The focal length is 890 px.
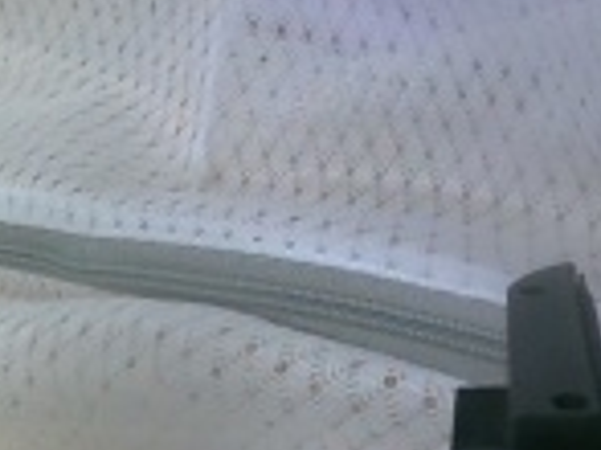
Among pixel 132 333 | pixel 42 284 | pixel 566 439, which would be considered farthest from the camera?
pixel 42 284

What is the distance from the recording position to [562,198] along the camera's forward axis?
164 mm

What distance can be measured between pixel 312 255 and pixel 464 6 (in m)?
0.065

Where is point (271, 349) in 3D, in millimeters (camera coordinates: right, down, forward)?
(-5, 24, 177)

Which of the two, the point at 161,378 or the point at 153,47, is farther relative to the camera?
the point at 153,47

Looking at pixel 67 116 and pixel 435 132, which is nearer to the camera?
pixel 435 132

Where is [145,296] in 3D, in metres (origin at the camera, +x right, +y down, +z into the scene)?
(-0.032, 0.016, 0.208)

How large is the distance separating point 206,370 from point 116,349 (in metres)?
0.022

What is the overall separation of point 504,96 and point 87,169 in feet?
0.352

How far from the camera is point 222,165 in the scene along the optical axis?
221 mm

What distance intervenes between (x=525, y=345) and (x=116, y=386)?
4.86 inches

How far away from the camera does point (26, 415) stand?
20.5 cm

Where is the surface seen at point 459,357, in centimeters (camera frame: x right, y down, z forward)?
(2.9, 2.4, 16.0)

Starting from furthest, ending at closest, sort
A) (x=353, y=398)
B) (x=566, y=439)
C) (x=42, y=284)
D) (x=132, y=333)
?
1. (x=42, y=284)
2. (x=132, y=333)
3. (x=353, y=398)
4. (x=566, y=439)

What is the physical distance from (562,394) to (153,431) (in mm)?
127

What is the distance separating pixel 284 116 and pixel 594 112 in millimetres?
79

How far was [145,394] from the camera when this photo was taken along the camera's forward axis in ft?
0.623

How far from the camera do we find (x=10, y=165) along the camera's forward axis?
0.243 m

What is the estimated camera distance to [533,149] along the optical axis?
0.563 feet

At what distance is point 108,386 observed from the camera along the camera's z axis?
7.64 inches

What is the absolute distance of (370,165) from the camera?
7.70 inches

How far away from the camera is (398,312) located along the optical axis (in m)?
0.168

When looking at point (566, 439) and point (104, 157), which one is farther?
point (104, 157)
